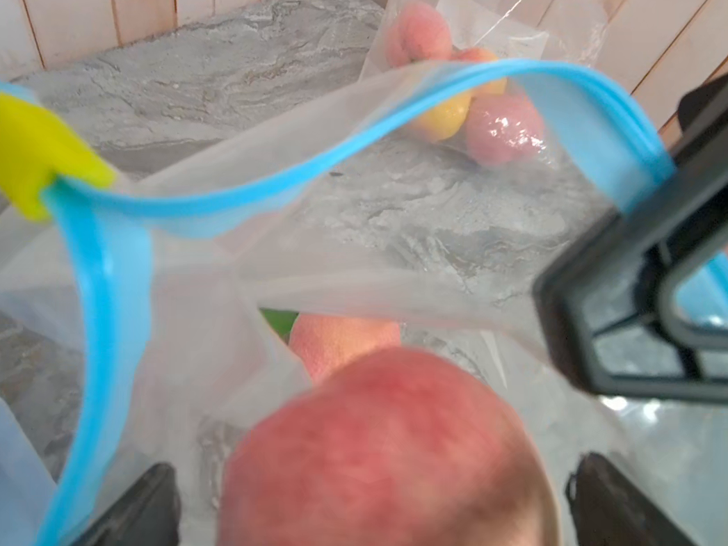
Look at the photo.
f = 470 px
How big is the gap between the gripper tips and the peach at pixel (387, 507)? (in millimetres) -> 13 mm.
